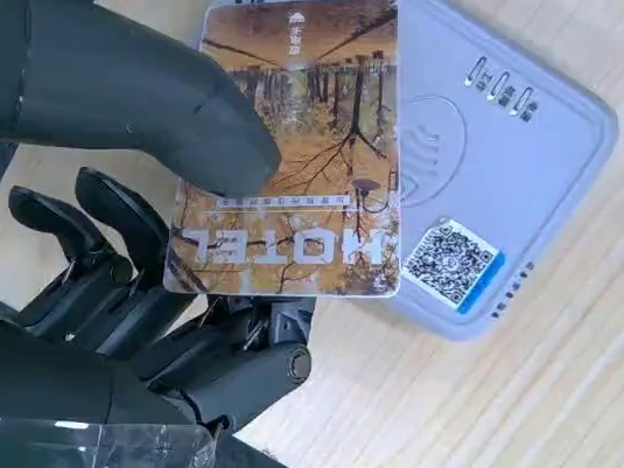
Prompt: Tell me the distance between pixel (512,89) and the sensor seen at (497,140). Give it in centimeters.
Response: approximately 1.6 centimeters

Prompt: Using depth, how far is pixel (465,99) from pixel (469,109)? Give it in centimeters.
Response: approximately 0.3 centimeters

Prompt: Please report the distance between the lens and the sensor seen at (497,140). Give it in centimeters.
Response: approximately 16.2 centimeters

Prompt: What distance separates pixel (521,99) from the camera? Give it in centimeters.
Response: approximately 16.1 centimeters

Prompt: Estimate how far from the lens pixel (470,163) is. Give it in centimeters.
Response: approximately 16.2 centimeters

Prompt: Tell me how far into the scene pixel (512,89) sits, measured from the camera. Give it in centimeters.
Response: approximately 16.0 centimeters

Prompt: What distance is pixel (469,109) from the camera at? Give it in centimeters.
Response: approximately 16.0 centimeters

